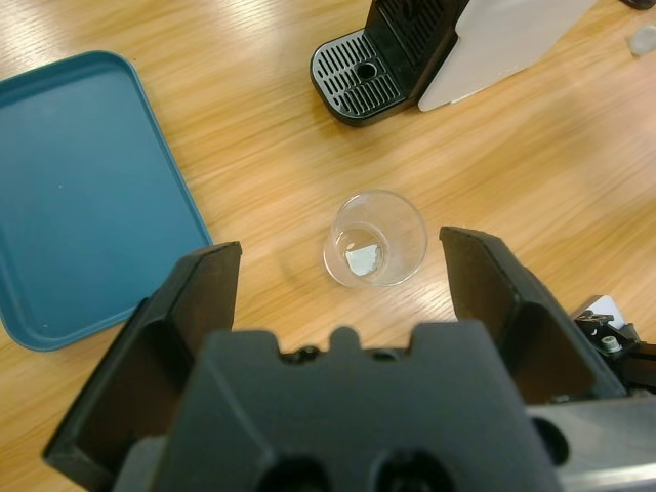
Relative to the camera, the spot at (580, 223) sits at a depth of thirty-five centimetres.
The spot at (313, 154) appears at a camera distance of thirty centimetres.
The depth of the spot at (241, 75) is thirty centimetres.
